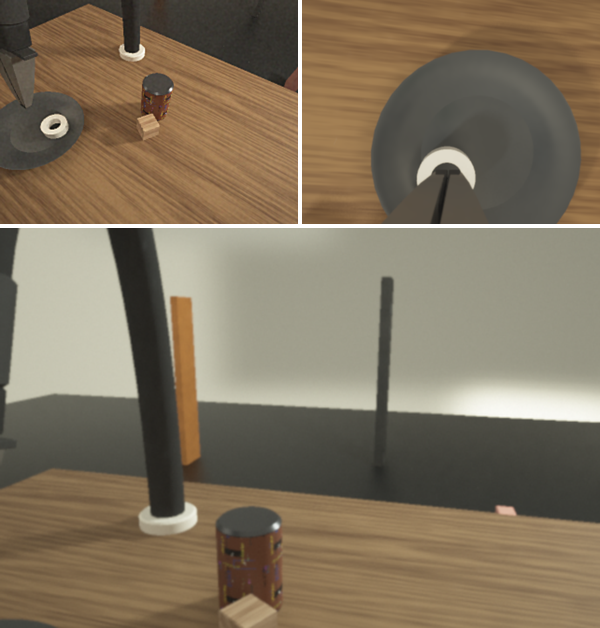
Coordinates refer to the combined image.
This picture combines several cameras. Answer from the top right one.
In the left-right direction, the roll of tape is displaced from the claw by 0.009 metres left.
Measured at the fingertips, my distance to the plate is 0.131 metres.
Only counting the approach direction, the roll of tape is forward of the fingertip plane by 0.093 metres.
